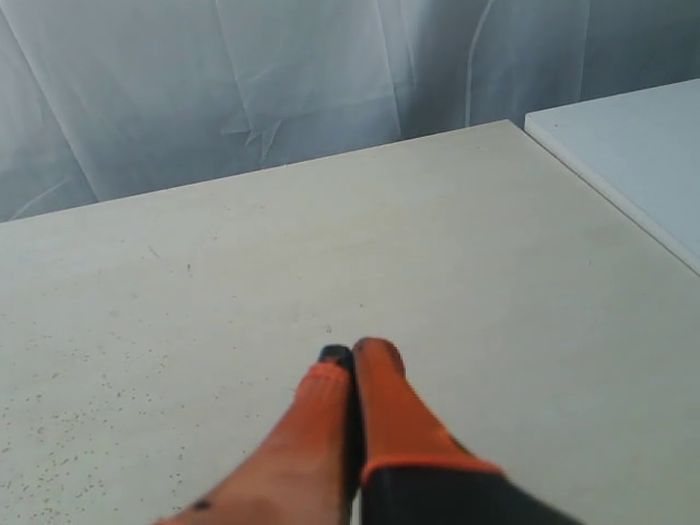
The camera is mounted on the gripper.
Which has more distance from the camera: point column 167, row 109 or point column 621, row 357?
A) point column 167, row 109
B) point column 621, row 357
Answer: A
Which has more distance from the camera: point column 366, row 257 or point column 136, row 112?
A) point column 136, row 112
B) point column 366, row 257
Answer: A
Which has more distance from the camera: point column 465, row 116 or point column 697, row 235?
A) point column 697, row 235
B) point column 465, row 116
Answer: B
